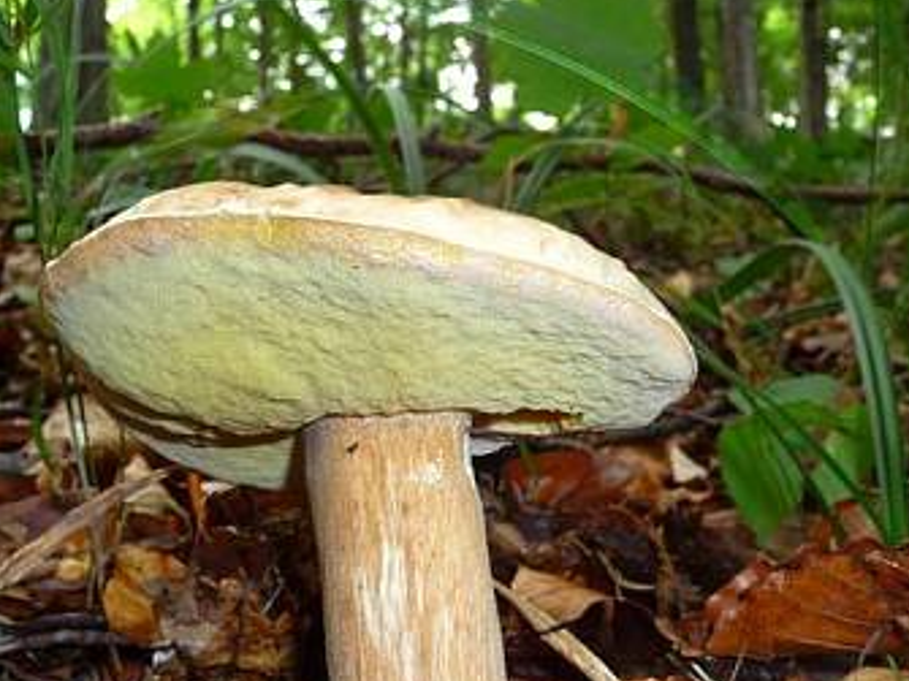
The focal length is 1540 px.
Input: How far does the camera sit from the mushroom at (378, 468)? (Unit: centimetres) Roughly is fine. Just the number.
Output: 29
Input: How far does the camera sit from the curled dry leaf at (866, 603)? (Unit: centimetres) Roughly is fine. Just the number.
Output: 31
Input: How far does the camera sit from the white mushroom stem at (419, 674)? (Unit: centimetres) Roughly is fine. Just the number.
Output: 29
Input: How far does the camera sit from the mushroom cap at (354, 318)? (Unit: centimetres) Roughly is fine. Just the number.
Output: 25
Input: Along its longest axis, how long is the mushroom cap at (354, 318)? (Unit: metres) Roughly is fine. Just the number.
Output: 0.11
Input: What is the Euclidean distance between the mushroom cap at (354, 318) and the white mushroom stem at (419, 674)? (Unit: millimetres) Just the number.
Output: 71
